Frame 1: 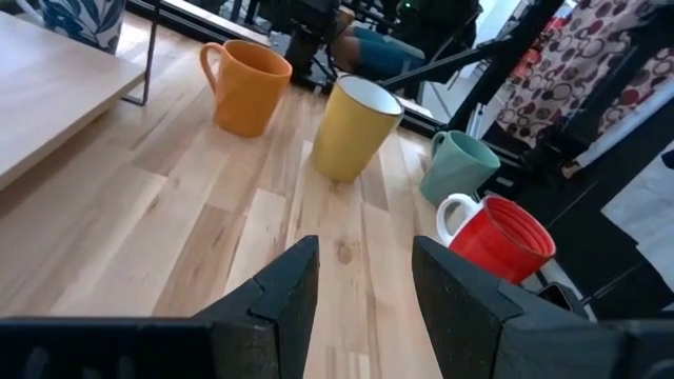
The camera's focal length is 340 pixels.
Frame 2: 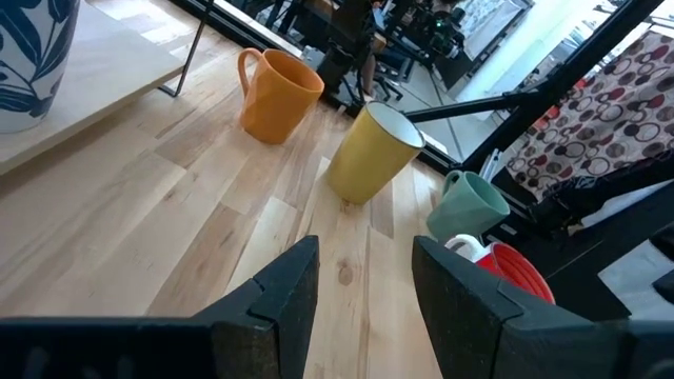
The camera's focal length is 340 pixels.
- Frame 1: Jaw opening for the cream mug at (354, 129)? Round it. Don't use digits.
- eight centimetres
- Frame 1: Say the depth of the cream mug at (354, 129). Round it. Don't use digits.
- forty-two centimetres
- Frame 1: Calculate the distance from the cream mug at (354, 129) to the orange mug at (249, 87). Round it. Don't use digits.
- fourteen centimetres
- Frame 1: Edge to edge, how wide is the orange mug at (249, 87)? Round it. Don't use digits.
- twelve centimetres
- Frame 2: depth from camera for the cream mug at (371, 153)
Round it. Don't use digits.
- forty-two centimetres
